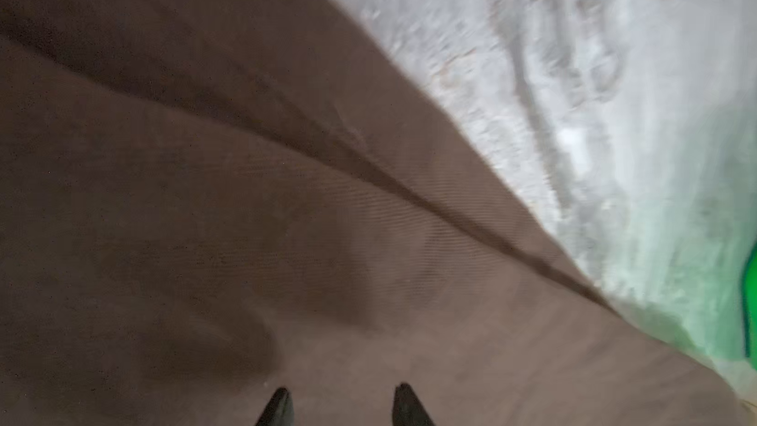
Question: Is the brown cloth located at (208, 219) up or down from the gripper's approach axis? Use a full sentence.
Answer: To aim directly at the brown cloth located at (208, 219), the end effector must shift, in its own frame, up.

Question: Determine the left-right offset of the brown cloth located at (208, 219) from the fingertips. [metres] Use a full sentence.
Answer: The lateral shift required before the jaws line up with the brown cloth located at (208, 219) is 0.038 metres to the left.

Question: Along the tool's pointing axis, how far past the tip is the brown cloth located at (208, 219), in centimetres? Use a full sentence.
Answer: The remaining forward travel before the fingers are even with the brown cloth located at (208, 219) is 2.2 centimetres.

